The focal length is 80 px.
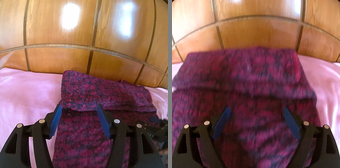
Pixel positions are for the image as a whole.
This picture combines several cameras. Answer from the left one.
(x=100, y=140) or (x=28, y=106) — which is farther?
(x=28, y=106)

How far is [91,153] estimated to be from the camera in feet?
0.407

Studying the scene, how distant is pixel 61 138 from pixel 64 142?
0.012 metres

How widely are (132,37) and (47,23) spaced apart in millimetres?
399

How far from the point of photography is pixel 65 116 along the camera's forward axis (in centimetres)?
19.8

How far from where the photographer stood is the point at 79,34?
0.972ft

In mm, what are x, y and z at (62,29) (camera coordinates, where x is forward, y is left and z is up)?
(279, 90, 239)

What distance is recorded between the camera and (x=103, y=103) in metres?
0.213

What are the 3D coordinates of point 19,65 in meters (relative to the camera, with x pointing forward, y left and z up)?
(0.372, 0.408, 0.122)

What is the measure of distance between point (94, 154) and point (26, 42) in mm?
526

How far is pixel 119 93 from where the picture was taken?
251mm

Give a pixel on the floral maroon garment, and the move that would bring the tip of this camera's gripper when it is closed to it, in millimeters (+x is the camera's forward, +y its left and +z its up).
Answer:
(105, 93), offset (111, -73, 11)

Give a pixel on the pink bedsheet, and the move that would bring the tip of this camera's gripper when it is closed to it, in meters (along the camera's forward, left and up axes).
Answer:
(15, 98), offset (0.087, 0.255, -0.013)

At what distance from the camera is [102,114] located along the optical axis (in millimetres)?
91

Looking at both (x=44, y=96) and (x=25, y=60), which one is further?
(x=25, y=60)

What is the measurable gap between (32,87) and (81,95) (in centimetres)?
21.9

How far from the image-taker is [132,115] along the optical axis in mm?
214

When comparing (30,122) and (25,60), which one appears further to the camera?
(25,60)

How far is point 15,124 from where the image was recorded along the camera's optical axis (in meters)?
0.146
